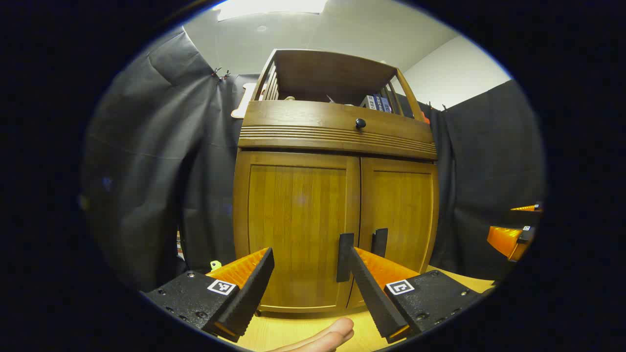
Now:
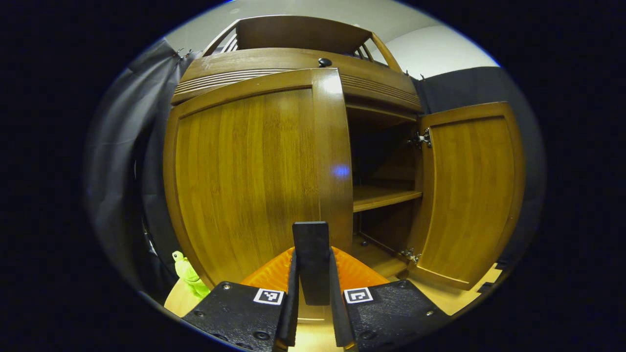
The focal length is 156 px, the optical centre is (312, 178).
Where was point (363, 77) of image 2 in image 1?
[389, 134]
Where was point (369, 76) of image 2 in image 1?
[395, 132]
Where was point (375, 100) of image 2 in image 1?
[398, 155]
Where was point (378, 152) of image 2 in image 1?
hidden
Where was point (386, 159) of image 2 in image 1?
hidden
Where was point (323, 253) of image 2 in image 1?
[352, 264]
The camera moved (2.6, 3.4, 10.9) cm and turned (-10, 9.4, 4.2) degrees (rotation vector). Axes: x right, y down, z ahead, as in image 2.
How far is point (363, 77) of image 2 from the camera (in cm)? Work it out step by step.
In image 1: (389, 134)
Lens distortion: too large to triangulate
Depth ≈ 25.6 cm
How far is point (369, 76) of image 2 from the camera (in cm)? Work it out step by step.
In image 1: (395, 132)
Lens distortion: too large to triangulate
Depth ≈ 26.1 cm
